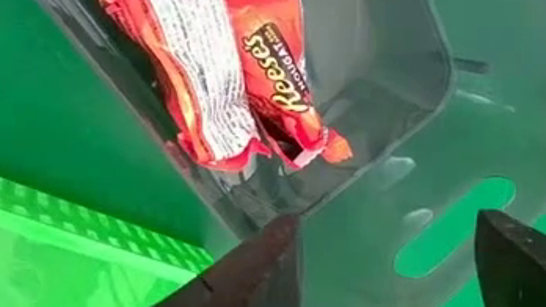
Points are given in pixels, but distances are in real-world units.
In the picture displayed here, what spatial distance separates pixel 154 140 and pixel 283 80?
0.054 m

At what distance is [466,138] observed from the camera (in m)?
0.217

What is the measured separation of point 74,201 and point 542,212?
17.0 cm

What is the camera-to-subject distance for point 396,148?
0.236 meters

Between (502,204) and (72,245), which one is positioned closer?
(72,245)

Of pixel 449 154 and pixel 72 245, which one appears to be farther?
pixel 449 154

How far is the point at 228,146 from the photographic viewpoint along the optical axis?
7.13 inches

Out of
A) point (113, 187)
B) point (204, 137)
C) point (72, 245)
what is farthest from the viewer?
point (113, 187)

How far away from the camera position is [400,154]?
233 millimetres

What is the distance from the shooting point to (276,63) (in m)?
0.180

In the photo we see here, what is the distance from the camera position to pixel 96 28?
18.0 centimetres

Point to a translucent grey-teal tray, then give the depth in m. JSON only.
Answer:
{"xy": [496, 49], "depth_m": 0.202}

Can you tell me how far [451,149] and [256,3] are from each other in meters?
0.106

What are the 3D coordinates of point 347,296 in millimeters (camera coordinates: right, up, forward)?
(27, -51, 178)

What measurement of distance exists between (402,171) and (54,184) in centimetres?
14.0

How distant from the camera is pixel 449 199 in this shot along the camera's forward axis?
19.8 centimetres

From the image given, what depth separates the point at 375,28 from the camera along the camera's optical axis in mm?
217

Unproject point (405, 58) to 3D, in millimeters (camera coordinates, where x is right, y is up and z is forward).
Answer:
(60, 43, 226)
